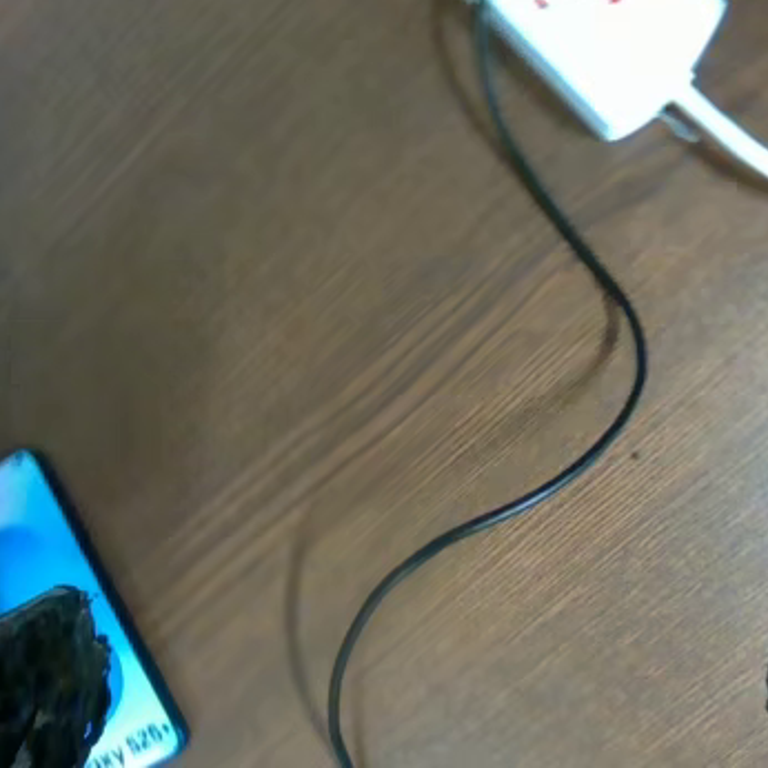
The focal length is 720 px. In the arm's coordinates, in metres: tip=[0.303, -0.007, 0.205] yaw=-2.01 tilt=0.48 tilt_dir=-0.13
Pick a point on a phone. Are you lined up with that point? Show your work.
Phone: at (5, 536)
Where the gripper would land: (529, 463)
Offset right in the image ≈ -0.246 m
Offset up in the image ≈ -0.039 m
Image right, in the arm's axes = (cos(yaw), sin(yaw)) = (cos(-2.01), sin(-2.01)) = (-0.425, -0.905)
Image up, in the arm's axes = (-sin(yaw), cos(yaw)) = (0.905, -0.425)
Move = offset right × image right + offset up × image up = -0.246 × (-0.425, -0.905) + (-0.039) × (0.905, -0.425) = (0.069, 0.239) m
New position = tip + move = (0.303, -0.007) + (0.069, 0.239) = (0.372, 0.232) m
Length of the move = √(0.069² + 0.239²) = 0.249 m
Lined up (within 0.02 m)? 0.249 ≥ 0.02, so no
